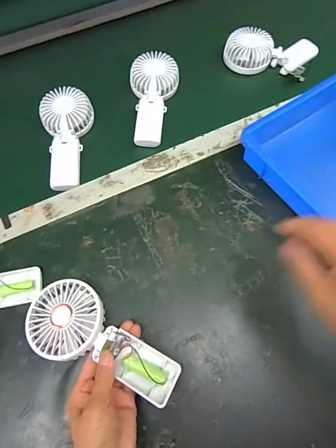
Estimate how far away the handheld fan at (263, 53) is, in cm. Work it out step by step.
Edges: (227, 38), (314, 58)
True size: about 16.7 cm
Apparent size = sqrt((314 - 227)^2 + (58 - 38)^2) = 89 px
Focal length: about 310 px
Distance = focal length * true size / apparent size = 310 * 16.7 / 89 = 58.2 cm
